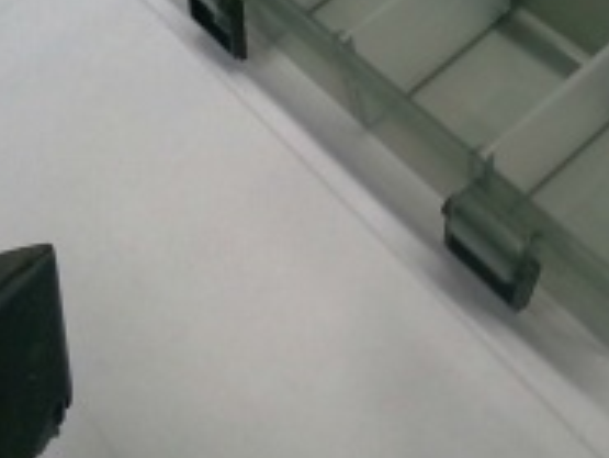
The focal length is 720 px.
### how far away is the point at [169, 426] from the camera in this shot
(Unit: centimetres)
It's 19.1 cm away.

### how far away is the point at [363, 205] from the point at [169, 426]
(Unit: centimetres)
approx 8.0 cm

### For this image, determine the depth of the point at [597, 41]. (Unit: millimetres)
Approximately 200 mm.

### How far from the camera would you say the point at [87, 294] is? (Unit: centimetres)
21.3 cm.

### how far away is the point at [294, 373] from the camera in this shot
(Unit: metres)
Somewhere near 0.190 m.

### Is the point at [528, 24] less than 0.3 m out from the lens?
yes

